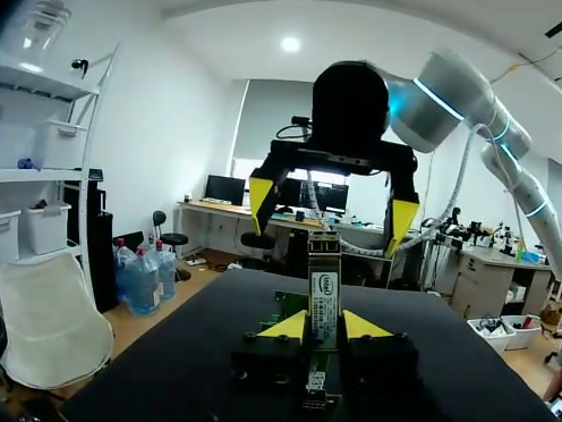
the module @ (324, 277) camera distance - 0.11m.
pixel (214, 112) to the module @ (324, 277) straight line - 3.48m.
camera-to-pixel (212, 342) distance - 0.35m.
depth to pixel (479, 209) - 2.39m.
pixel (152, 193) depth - 2.32m.
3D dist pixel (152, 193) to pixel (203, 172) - 1.00m.
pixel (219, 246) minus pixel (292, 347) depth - 3.33m.
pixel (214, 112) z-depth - 3.13m.
